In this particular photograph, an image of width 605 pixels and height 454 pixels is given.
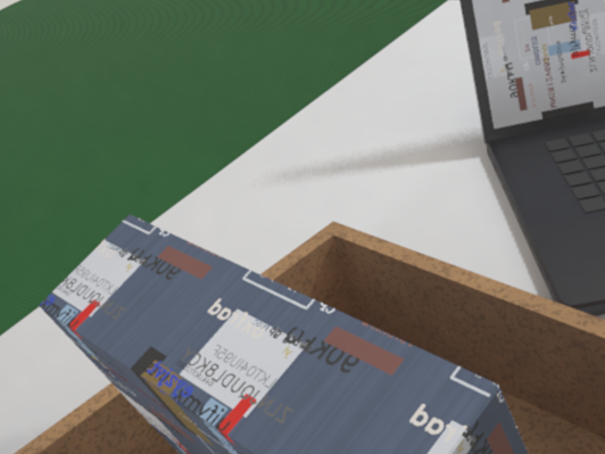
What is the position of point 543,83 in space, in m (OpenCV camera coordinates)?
(0.200, -0.119, 0.736)

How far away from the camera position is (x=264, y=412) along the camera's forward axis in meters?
0.310

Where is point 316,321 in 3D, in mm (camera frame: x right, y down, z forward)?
(5, 35, 330)

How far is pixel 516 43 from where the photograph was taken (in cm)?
73.1

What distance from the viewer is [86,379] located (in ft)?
2.011

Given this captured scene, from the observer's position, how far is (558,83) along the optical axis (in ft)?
2.413

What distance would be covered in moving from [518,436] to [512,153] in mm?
456

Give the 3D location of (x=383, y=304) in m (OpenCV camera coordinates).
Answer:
(0.052, 0.049, 0.560)

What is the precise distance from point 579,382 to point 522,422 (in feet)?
0.152

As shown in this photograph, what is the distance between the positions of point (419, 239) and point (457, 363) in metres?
0.154

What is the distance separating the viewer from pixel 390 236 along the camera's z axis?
0.681 meters

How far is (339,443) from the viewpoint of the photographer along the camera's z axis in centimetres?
28.8

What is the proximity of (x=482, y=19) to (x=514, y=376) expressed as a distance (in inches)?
13.54

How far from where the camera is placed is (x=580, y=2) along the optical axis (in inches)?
28.46

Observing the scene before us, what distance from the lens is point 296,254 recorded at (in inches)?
21.72

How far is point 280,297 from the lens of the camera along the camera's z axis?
0.346 m
